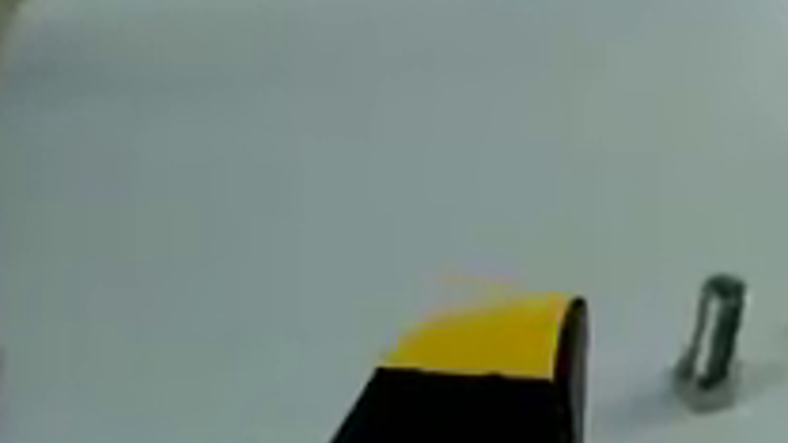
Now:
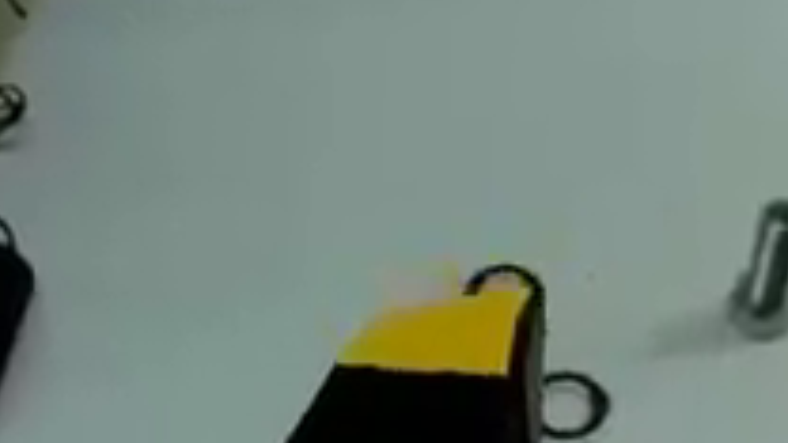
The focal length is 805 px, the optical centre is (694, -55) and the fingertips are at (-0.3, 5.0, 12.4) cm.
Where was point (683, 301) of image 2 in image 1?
[627, 376]
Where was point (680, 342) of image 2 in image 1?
[625, 417]
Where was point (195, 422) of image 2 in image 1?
out of view
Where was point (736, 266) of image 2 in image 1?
[679, 340]
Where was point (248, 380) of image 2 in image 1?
[210, 442]
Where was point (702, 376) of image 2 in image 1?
out of view
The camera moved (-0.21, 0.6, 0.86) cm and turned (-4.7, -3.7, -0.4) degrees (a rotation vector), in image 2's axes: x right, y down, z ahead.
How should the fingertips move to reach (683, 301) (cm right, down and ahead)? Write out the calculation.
Same point in image 1: (627, 376)
Lens distortion: too large to triangulate
Depth by eye ~ 33.4 cm
Right of the camera ~ -0.5 cm
Down from the camera ~ 15.8 cm
From the fingertips = (right, down, depth) - fingertips = (-0.5, 15.8, 33.4) - (-0.3, 5.0, 12.4) = (-0.2, 10.8, 21.0) cm
If I closed now, would that point be between the fingertips? no
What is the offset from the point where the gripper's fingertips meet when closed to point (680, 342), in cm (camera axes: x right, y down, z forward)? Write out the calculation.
Same point in image 1: (625, 417)
Lens distortion: too large to triangulate
Depth by eye ~ 31.4 cm
Right of the camera ~ -0.6 cm
Down from the camera ~ 16.9 cm
From the fingertips = (right, down, depth) - fingertips = (-0.6, 16.9, 31.4) - (-0.3, 5.0, 12.4) = (-0.3, 11.9, 19.0) cm
If I closed now, would that point be between the fingertips? no
